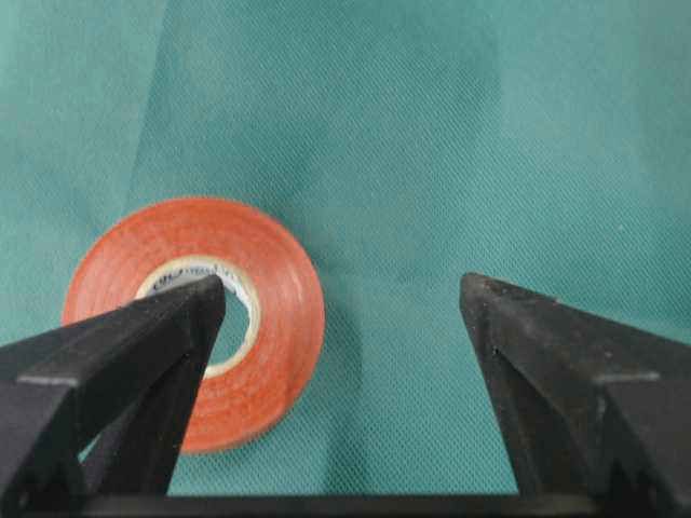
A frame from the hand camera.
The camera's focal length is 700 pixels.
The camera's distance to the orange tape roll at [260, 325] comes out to 0.189m.
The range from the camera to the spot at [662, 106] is 0.264m.
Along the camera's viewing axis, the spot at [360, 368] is 0.221m out.
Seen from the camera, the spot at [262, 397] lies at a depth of 0.184m.
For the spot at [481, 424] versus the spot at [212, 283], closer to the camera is the spot at [212, 283].
